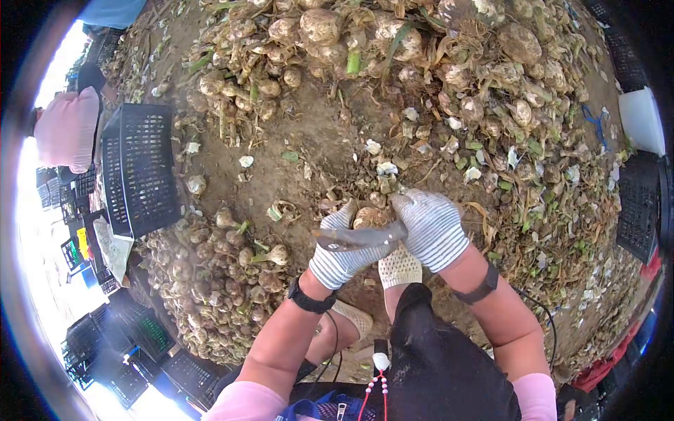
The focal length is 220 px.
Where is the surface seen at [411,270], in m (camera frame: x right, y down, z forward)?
(0.141, 0.129, 0.430)

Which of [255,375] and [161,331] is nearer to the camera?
[255,375]

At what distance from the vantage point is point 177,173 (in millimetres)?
554

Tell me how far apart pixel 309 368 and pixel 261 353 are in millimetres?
224

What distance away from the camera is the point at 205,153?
0.534m

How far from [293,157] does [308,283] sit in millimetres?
302

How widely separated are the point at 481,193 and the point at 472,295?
255mm

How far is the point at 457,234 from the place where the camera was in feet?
0.819

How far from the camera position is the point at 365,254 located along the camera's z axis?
0.793ft

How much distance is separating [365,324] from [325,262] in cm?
32.6

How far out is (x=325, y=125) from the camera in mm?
436

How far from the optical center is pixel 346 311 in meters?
0.501

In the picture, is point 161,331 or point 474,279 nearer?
point 474,279

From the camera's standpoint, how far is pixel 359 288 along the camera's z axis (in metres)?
0.525

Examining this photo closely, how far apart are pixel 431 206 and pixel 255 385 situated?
1.059ft

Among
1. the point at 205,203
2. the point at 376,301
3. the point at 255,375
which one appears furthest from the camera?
the point at 205,203

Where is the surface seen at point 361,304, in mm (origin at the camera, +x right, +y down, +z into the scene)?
(44, 251, 530)

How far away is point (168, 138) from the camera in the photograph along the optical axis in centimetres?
53.0

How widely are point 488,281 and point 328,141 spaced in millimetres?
394

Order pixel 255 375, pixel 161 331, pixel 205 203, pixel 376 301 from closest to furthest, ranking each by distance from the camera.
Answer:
pixel 255 375 → pixel 376 301 → pixel 205 203 → pixel 161 331

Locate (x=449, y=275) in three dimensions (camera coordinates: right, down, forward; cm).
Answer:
(13.4, 8.4, 24.7)

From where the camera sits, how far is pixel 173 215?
580 millimetres
